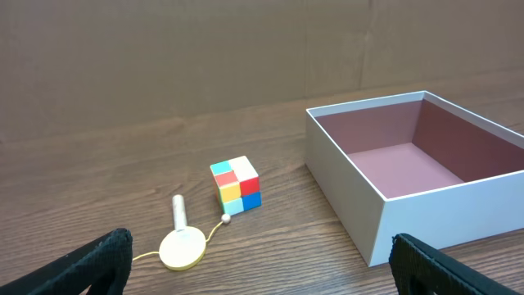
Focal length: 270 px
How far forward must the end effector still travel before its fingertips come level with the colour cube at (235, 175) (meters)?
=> About 0.205 meters, forward only.
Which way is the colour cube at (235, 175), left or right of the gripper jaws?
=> Easy: left.
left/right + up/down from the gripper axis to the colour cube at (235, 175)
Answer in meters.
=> Go 0.033 meters to the left and 0.099 meters down.
